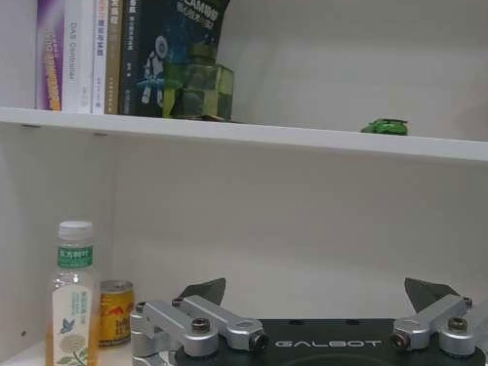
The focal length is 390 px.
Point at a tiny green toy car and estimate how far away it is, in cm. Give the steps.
Location: (383, 126)
Edges: (366, 127), (407, 127)
Span in pixels = 407 - 366 = 41 px
Real span ≈ 5.0 cm
Distance = focal length * real span / span in pixels = 390 * 5.0 / 41 = 47.6 cm
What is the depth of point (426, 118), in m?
0.60
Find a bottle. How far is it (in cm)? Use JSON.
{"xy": [72, 334], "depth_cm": 48.9}
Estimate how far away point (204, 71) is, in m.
0.53
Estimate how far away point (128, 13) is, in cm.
48.3
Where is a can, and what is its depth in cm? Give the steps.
Location: (115, 306)
Edges: (116, 346), (117, 280)
Span in pixels = sqrt((117 - 116)^2 + (346 - 280)^2) = 66 px
Real span ≈ 9.8 cm
Distance = focal length * real span / span in pixels = 390 * 9.8 / 66 = 57.9 cm
